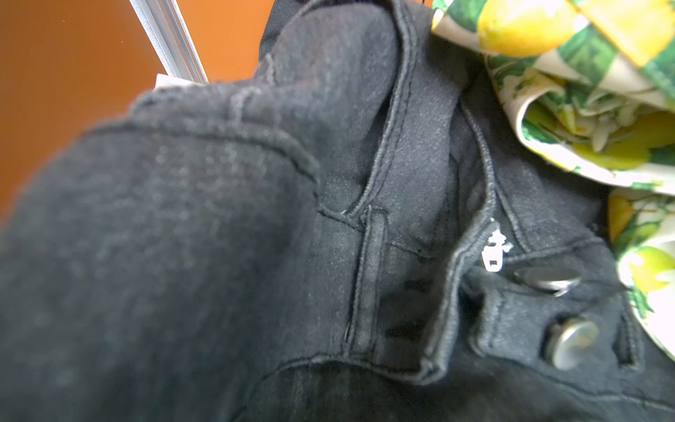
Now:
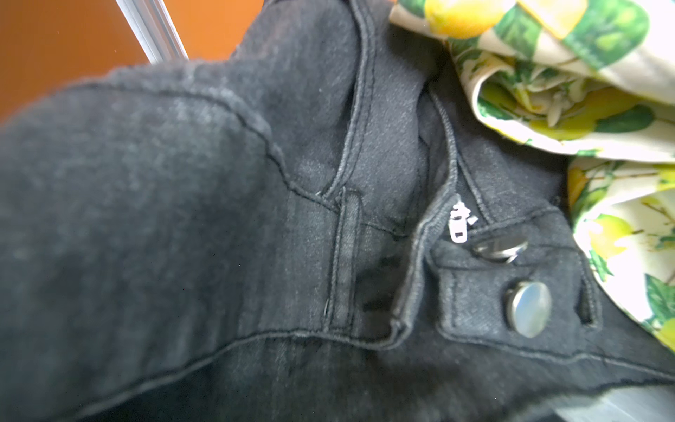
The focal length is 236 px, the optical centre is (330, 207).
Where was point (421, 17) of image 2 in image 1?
[472, 31]
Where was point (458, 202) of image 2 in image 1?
[496, 229]
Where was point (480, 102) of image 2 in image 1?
[523, 123]
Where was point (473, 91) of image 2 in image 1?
[517, 112]
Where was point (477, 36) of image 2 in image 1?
[536, 56]
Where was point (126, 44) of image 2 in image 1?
[140, 47]
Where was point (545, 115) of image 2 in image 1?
[589, 138]
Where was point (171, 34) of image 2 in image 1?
[184, 37]
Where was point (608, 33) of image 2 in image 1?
out of view
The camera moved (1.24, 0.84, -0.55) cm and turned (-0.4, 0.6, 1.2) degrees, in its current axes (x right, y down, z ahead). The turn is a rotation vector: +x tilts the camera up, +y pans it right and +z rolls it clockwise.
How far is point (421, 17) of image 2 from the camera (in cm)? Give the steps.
Same point in image 1: (472, 31)
Lens distortion: small, but non-square pixels can throw off triangulation
Depth by eye ~ 8.2 cm
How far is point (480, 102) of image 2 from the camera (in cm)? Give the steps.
Same point in image 1: (523, 123)
Lens distortion: small, but non-square pixels can throw off triangulation
Depth by eye ~ 10.0 cm
